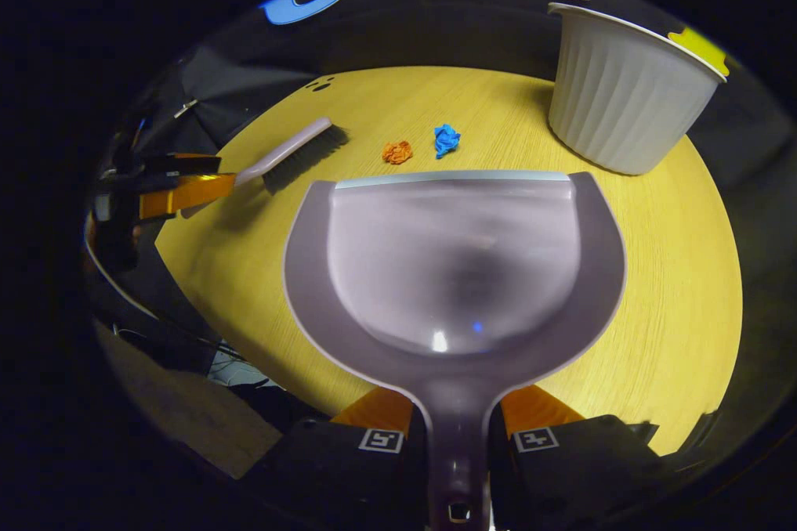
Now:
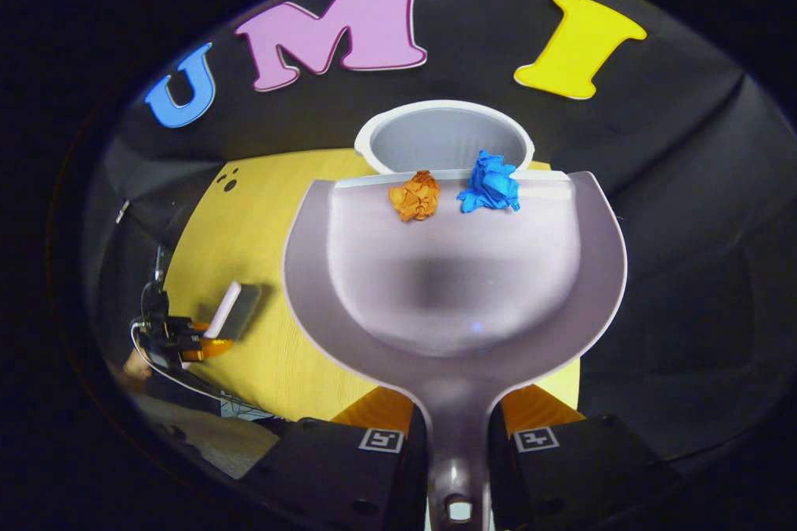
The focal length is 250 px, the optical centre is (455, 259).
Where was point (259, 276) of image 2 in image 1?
hidden
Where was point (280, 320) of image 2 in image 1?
hidden
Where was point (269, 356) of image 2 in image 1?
hidden
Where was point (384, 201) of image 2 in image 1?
moved
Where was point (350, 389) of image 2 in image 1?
hidden
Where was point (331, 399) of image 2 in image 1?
hidden
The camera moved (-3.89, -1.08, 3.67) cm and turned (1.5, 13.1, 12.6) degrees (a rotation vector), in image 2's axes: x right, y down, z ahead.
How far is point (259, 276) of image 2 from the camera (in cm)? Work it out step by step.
Same point in image 1: hidden, so can't triangulate
Estimated depth ≈ 37.4 cm
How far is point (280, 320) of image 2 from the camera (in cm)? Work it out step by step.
Same point in image 1: hidden, so can't triangulate
Estimated depth ≈ 34.7 cm
